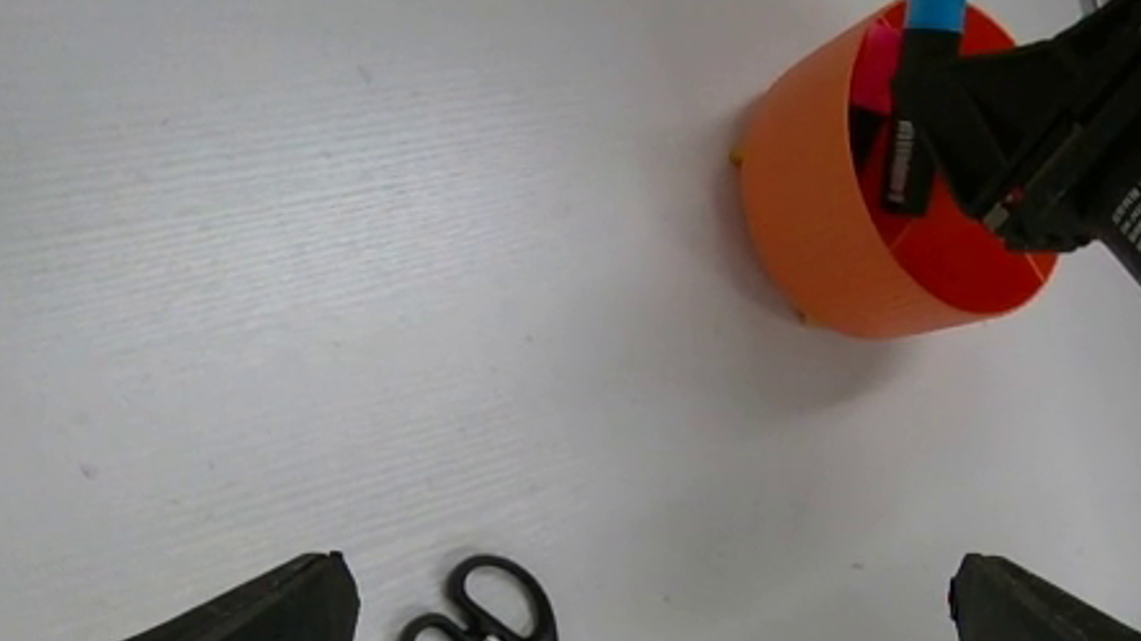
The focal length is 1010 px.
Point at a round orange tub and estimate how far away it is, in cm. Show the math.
Pixel: (866, 271)
Edge pixels: (793, 69), (948, 324)
Apparent span = √((948 - 793)² + (324 - 69)²) = 298 px
Physical span ≈ 13.5 cm
Distance from the camera = focal length · physical span / apparent span = 1010 · 13.5 / 298 = 45.8 cm
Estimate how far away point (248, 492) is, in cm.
36.5
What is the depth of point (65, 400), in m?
0.335
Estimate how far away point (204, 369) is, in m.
0.359
